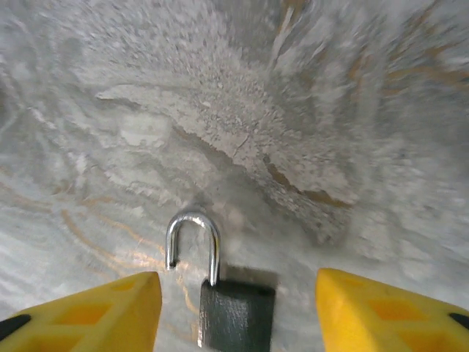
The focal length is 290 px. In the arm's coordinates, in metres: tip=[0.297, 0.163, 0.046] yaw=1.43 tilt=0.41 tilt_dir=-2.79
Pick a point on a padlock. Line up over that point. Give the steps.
Padlock: pixel (237, 309)
Going straight down, the gripper lands at: (253, 252)
Gap right in the image ≈ -0.005 m
Gap up in the image ≈ -0.022 m
Image right, in the arm's axes = (cos(yaw), sin(yaw)) = (cos(1.43), sin(1.43)) = (0.140, 0.990)
Image up, in the arm's axes = (-sin(yaw), cos(yaw)) = (-0.990, 0.140)
Move = gap right · image right + gap up · image up = -0.005 · (0.140, 0.990) + (-0.022) · (-0.990, 0.140) = (0.021, -0.008) m
New position = tip + move = (0.297, 0.163) + (0.021, -0.008) = (0.318, 0.155) m
Distance to move = √(0.021² + (-0.008)²) = 0.022 m
Lined up before the move (within 0.02 m)? 0.022 ≥ 0.02, so no
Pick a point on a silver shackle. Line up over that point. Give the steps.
Silver shackle: pixel (202, 220)
Going straight down, the gripper lands at: (253, 252)
Gap right in the image ≈ -0.022 m
Gap up in the image ≈ 0.013 m
Image right, in the arm's axes = (cos(yaw), sin(yaw)) = (cos(1.43), sin(1.43)) = (0.140, 0.990)
Image up, in the arm's axes = (-sin(yaw), cos(yaw)) = (-0.990, 0.140)
Move = gap right · image right + gap up · image up = -0.022 · (0.140, 0.990) + 0.013 · (-0.990, 0.140) = (-0.016, -0.020) m
New position = tip + move = (0.297, 0.163) + (-0.016, -0.020) = (0.281, 0.143) m
Distance to move = √((-0.016)² + (-0.020)²) = 0.026 m
Lined up before the move (within 0.02 m)? 0.026 ≥ 0.02, so no
